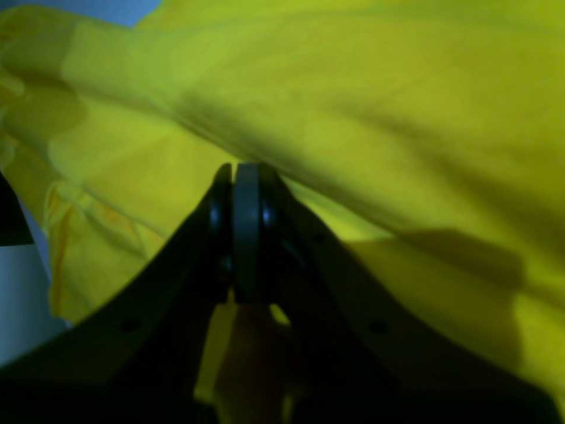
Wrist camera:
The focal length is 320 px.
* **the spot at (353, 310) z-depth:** 2.5 in.
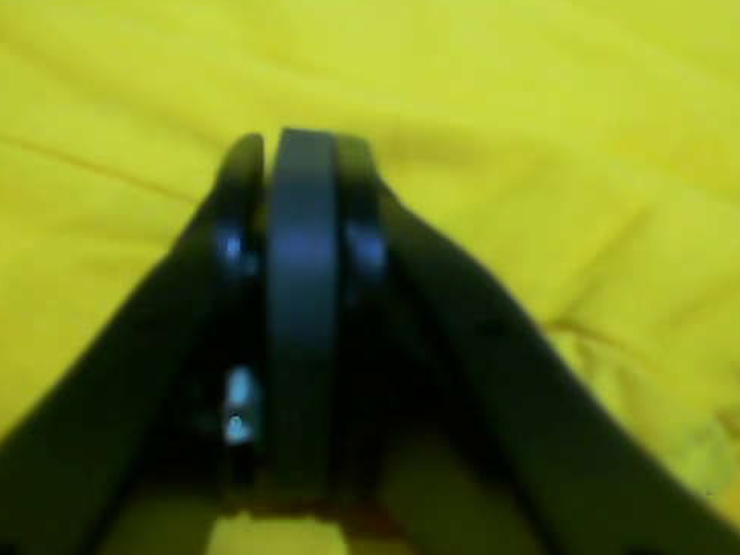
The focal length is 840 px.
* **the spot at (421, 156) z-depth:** 5.6 in.
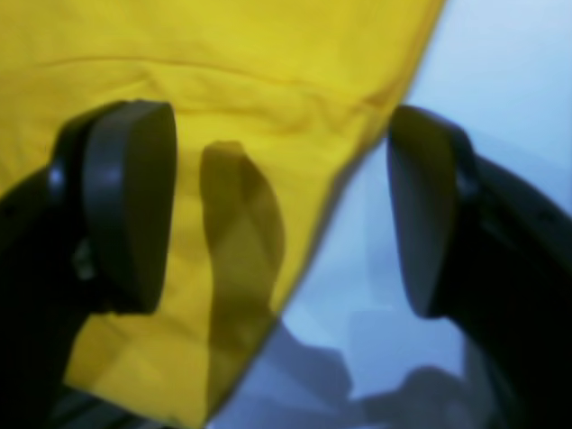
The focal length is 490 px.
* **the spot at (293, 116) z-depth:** 5.1 in.
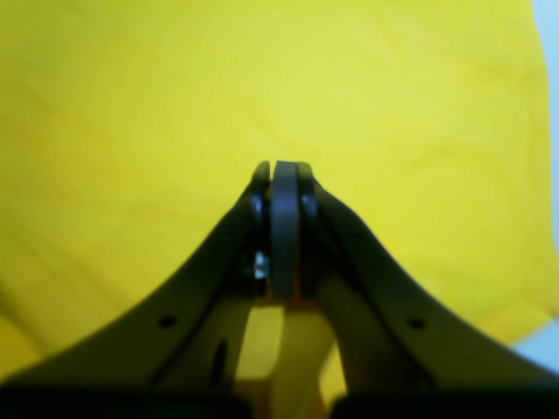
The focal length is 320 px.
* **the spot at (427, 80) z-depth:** 7.4 in.
